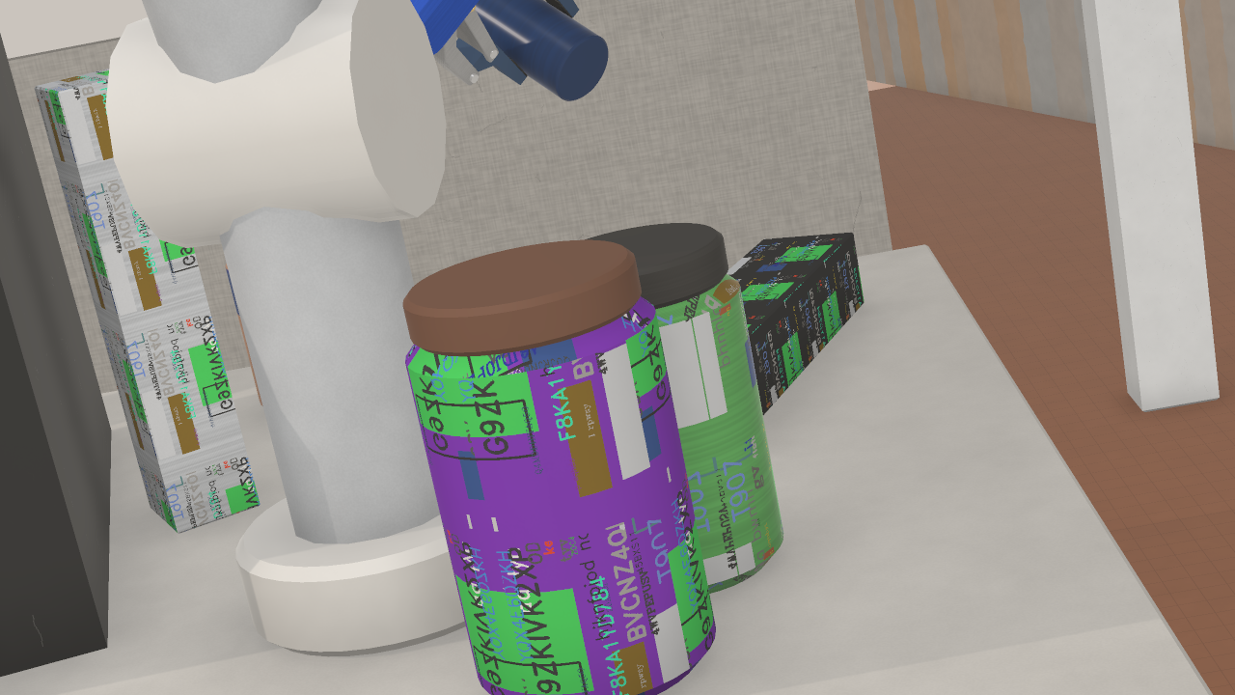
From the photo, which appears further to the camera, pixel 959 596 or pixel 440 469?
pixel 959 596

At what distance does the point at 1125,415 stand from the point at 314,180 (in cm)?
217.7

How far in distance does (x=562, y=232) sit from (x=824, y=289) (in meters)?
0.49

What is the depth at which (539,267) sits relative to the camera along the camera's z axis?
596 mm

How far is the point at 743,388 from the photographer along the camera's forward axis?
2.162 feet

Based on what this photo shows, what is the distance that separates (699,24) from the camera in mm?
1338

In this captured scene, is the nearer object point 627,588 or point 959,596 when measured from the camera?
point 627,588

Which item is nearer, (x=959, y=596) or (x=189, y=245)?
(x=959, y=596)

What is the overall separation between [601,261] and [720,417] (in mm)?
90

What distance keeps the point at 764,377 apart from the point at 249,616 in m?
0.25

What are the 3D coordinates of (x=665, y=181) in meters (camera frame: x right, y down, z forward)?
(0.034, -0.118, 1.370)

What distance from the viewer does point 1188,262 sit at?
2.58 meters

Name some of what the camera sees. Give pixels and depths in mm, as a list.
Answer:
- jar (559, 471): 571 mm

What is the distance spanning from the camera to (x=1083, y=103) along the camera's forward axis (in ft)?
14.61

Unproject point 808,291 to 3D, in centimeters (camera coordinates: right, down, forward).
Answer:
(8.9, -2.6, 89.5)

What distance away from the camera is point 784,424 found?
0.82 m

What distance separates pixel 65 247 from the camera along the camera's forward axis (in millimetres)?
1386

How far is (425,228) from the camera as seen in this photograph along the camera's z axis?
1.38m
